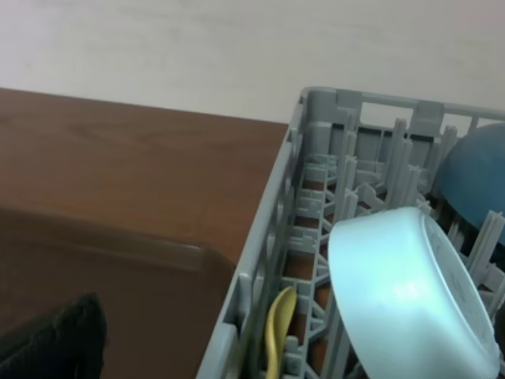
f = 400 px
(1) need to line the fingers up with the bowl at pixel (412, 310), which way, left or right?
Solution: Right.
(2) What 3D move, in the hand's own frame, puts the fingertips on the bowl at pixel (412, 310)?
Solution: Right: 5.3 cm, down: 5.8 cm, forward: 6.8 cm.
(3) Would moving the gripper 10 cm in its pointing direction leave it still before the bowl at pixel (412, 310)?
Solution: No.
